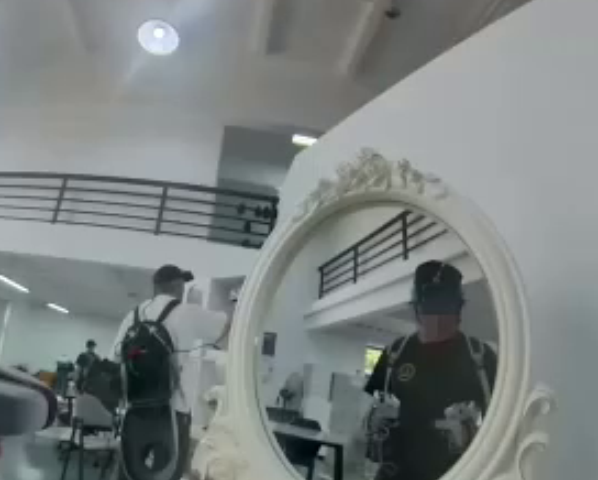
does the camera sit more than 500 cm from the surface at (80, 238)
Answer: No.
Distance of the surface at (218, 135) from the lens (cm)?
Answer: 478 cm.
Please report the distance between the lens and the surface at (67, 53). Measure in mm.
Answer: 3620 mm.
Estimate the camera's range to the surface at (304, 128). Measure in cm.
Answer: 525 cm.
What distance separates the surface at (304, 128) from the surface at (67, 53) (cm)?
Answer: 354 cm.
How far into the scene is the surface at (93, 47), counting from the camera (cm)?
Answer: 372 cm.
